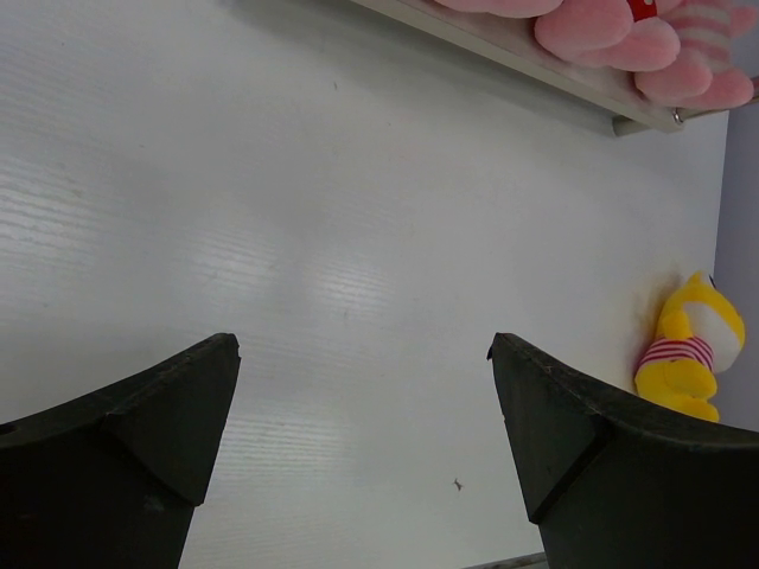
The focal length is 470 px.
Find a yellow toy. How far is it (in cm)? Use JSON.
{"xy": [700, 340], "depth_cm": 54.5}
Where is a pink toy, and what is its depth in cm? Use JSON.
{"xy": [620, 34], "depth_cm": 28.3}
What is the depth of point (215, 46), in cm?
26.1
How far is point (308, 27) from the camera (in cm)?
29.6
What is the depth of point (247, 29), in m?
0.271
